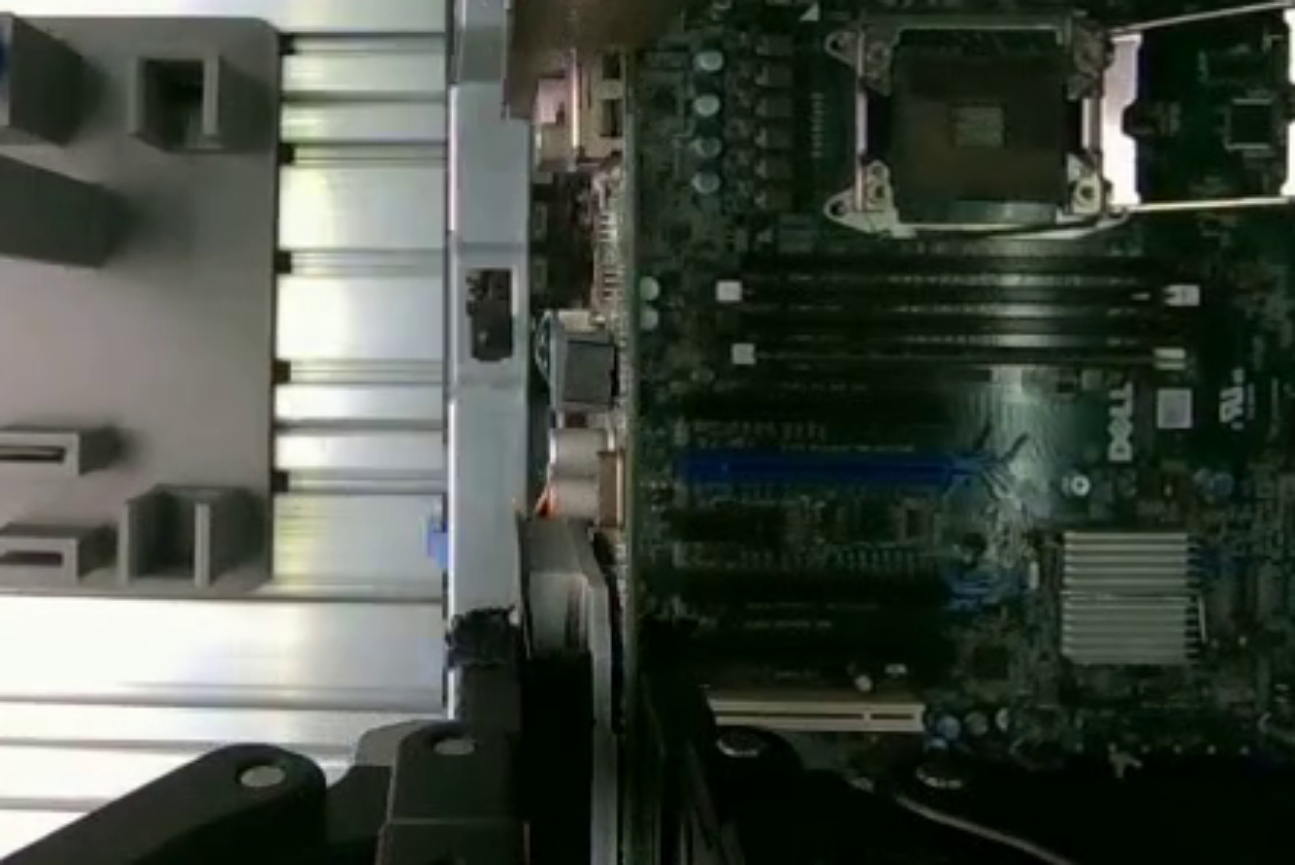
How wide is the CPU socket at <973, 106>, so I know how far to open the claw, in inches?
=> Close to 3.1 in.
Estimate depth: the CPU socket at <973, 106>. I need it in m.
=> I'd say 0.385 m.
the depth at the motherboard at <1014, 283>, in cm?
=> The motherboard at <1014, 283> sits about 38.5 cm away.
